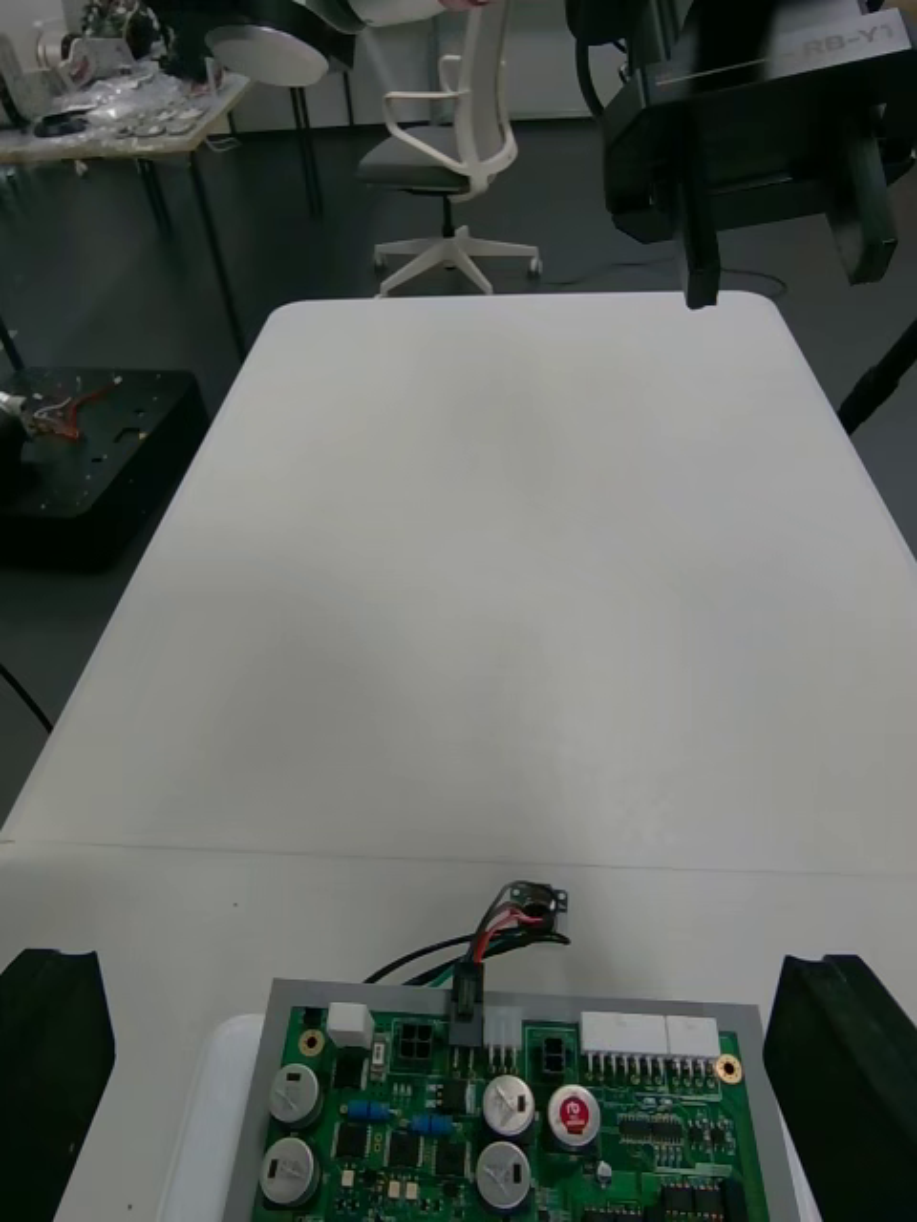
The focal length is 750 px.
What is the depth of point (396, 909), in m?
0.475
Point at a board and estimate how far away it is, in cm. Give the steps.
Position in the image: (663, 1138)
Edge pixels: (316, 1114), (751, 1114)
Apparent size = 751 - 316 = 435 px
True size ≈ 15.7 cm
Distance from the camera = focal length × true size / apparent size = 750 × 15.7 / 435 = 27.1 cm
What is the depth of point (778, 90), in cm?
27.1
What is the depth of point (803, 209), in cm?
31.1
